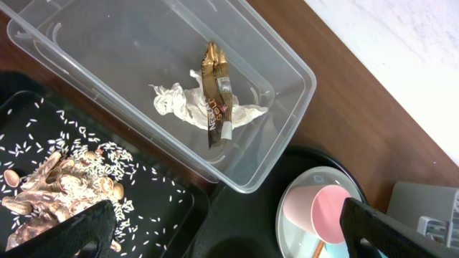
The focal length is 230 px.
> Is the tray located at (32,103) on the left or right of the gripper as seen in the photo?
left
> How deep is the tray located at (32,103) relative to the fingertips, in the gripper's pointing direction? (in millimeters)
179
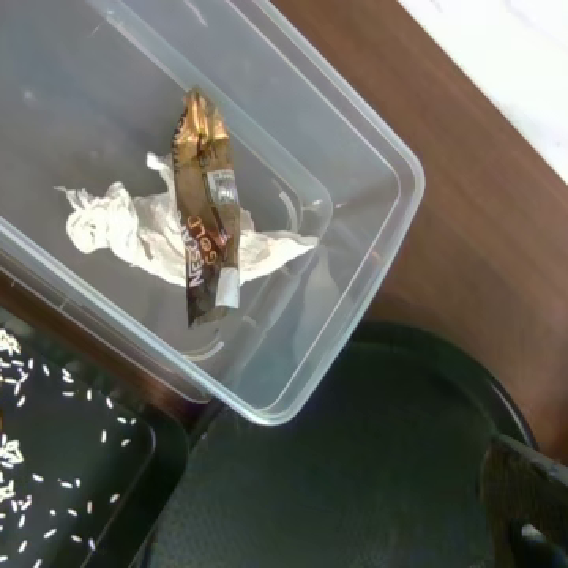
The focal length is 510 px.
> Is the tray located at (130,466) on the left or right of the gripper as seen in the photo?
left
> How deep is the tray located at (130,466) relative to the fingertips, in the gripper's pointing direction? (in millimeters)
164
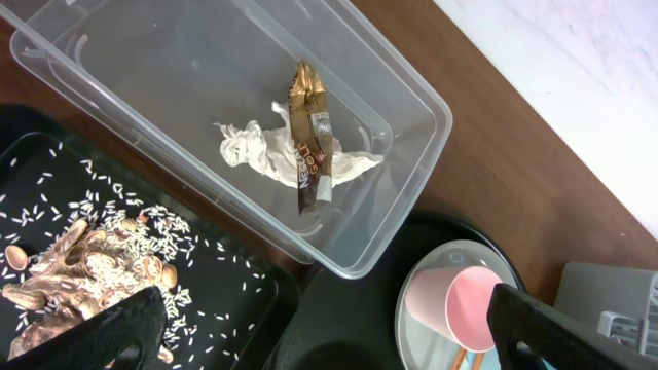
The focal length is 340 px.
> Is the tray located at (257,306) on the left or right of the gripper as seen in the photo?
left
> How deep is the tray located at (257,306) relative to the fingertips, in the gripper's pointing direction? (in millimeters)
162
